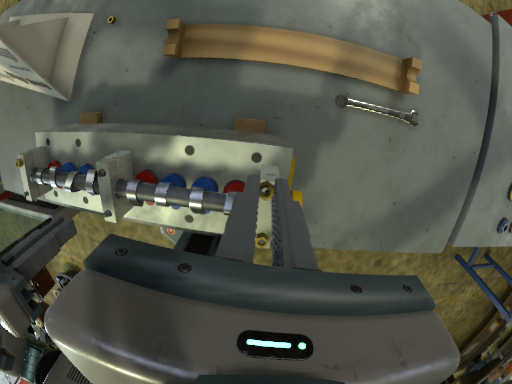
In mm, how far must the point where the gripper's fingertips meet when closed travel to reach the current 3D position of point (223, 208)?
66

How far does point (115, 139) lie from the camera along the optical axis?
27.3 cm

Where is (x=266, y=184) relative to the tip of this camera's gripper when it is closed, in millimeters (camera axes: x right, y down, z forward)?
(0, -4, -10)

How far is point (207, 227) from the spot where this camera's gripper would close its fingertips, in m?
0.141

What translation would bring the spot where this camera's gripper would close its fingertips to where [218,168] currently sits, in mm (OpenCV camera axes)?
(-55, -26, 74)

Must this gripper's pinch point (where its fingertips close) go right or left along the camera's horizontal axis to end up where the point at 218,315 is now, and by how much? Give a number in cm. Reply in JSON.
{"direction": "left", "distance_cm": 1.9}

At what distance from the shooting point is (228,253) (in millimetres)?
97

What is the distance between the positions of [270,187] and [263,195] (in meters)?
0.011

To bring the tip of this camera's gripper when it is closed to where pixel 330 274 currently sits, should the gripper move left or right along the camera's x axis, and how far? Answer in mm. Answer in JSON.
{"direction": "right", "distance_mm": 18}

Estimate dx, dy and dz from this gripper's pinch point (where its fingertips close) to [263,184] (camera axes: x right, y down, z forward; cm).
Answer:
(-0.3, -0.4, -0.8)

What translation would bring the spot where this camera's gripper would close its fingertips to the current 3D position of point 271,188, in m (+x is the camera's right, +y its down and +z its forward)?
(0.004, 0.000, -0.010)

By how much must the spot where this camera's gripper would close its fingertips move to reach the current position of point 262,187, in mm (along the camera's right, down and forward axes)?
(-4, -1, -10)

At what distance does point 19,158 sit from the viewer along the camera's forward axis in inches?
8.95

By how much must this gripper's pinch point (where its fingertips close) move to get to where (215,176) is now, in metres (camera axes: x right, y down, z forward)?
(-0.060, -0.016, 0.078)

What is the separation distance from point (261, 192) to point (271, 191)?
0.033 ft

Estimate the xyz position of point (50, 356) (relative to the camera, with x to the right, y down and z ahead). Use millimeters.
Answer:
(-453, 363, 272)

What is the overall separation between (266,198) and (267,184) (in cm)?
1.3

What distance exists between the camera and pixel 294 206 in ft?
0.498

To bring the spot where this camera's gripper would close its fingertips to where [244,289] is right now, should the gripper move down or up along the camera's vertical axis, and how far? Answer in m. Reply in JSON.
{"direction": "down", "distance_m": 0.032}

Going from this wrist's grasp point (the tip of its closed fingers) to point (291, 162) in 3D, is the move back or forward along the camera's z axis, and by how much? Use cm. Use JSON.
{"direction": "forward", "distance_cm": 7.3}
